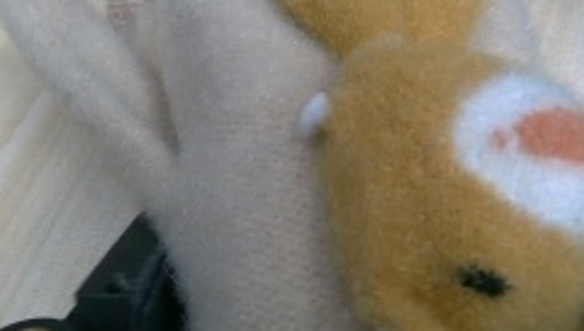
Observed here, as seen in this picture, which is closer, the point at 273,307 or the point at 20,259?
the point at 273,307

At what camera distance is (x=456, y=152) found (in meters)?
0.05

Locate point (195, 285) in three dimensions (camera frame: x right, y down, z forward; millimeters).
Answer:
(-11, 14, 61)

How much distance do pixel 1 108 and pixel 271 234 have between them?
9.5 centimetres

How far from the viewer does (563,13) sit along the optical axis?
0.13m

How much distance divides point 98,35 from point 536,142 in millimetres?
74

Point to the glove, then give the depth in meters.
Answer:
[246, 268], 0.056 meters

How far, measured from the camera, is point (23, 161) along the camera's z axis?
118 mm

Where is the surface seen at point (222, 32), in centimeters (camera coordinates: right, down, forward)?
(-0.9, -1.7, 7.1)

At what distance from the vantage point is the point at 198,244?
2.43 inches

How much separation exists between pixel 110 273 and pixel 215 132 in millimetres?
24

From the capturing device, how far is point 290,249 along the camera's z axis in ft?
0.18

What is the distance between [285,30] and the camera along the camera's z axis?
0.07m

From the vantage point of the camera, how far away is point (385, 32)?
6.6cm

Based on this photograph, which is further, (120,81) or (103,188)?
(103,188)

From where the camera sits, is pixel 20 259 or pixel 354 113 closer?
pixel 354 113

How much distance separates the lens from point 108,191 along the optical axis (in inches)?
4.52
